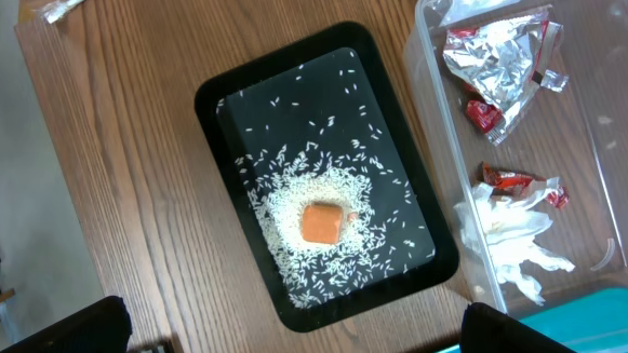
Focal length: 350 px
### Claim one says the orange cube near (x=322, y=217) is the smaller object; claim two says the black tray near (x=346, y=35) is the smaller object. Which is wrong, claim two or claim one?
Claim two.

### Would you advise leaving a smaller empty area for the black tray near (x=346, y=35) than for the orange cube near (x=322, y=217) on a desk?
No.

